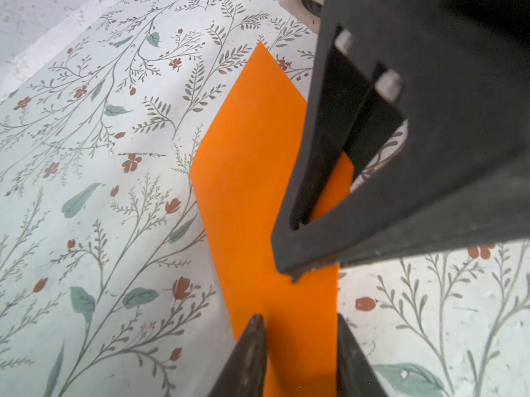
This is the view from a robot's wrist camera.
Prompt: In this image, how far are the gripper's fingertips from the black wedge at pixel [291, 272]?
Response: Approximately 0.026 m

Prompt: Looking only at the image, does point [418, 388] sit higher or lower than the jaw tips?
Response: Lower

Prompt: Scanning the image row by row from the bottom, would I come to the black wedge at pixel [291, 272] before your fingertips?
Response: No

